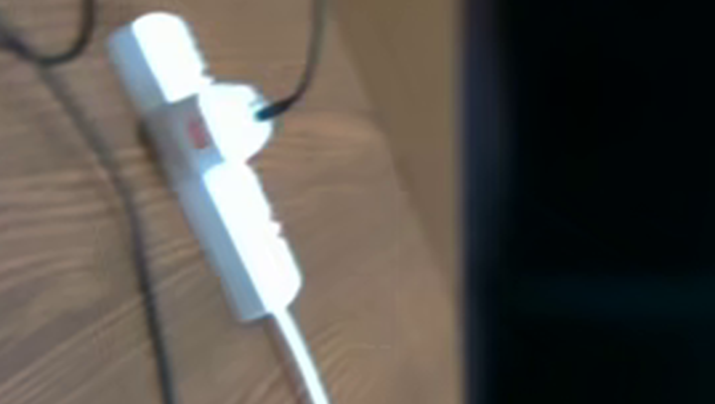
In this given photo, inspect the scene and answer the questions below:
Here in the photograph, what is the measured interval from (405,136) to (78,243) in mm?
553

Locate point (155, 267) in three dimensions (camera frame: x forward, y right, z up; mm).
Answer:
(530, -113, -37)

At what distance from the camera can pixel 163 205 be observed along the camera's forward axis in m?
0.56

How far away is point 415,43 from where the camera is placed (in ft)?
3.17

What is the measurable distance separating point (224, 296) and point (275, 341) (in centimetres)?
5.6

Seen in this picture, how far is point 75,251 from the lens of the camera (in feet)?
1.56

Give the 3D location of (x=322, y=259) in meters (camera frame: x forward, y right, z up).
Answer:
(0.733, -0.025, -0.047)

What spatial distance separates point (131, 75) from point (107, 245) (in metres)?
0.12

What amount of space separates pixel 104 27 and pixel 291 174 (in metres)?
0.21

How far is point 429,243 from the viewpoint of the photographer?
0.99m

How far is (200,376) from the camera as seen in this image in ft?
1.75

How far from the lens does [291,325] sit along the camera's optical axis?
620mm

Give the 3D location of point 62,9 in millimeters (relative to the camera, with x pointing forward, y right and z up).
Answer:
(539, -169, 113)

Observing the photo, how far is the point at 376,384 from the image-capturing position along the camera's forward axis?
735 millimetres

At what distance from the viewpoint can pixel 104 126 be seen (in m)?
0.54

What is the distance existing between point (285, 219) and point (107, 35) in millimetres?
201

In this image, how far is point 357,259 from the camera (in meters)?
0.80
